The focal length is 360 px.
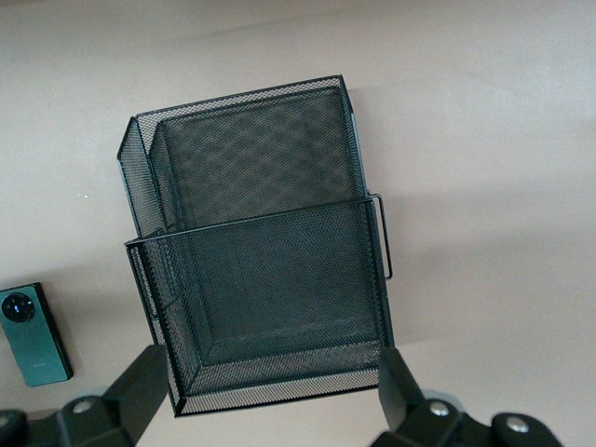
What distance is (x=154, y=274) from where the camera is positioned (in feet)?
1.283

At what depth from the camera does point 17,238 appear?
0.515 meters

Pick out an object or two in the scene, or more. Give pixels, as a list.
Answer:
- mesh basket [250,169]

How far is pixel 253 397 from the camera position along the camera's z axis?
392 mm

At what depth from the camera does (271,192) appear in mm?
491

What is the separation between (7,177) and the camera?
0.499m

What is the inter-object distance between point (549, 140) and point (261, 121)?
382 mm

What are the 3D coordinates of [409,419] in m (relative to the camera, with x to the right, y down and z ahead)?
(0.031, 0.055, 0.102)

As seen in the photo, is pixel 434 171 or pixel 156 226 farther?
pixel 434 171

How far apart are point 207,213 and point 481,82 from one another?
40.2 cm

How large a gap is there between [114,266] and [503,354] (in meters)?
0.583

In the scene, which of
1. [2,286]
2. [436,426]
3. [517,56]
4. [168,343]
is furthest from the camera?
[2,286]

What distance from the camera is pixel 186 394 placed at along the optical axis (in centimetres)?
41.1

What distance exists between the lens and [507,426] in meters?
0.096

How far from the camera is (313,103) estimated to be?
47.0 centimetres

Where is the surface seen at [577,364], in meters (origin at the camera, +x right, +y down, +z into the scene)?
(0.409, 0.206, 0.526)

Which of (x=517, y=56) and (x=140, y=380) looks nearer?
(x=140, y=380)

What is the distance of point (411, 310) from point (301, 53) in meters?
0.383
